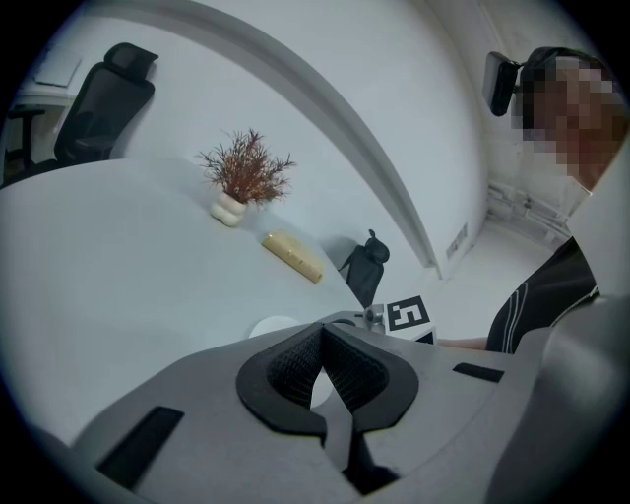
I want to know how far the surface at column 432, row 341 is from the surface at column 295, row 389. (in centimetres) Round it.
=> 17 cm
How far does the surface at column 432, row 341 lie from the point of view of this shot in centimetres? Round it.
=> 14 cm
Could you tell me how far apart the surface at column 400, row 177 and the surface at column 347, row 303 really are in centimetres? Round it.
=> 89 cm
What distance is the surface at column 400, row 177 from the camera at in centimetres? Round it.
=> 87 cm
Is it the surface at column 347, row 303 or the surface at column 409, row 190 that's farther from the camera?
=> the surface at column 409, row 190
If I drew a straight line from the surface at column 409, row 190 to the surface at column 395, row 352, how long would it be in centimetres? Round it.
=> 120 cm
What's the distance from my viewpoint to the surface at column 395, row 352 in centimetres? Round it.
=> 6 cm
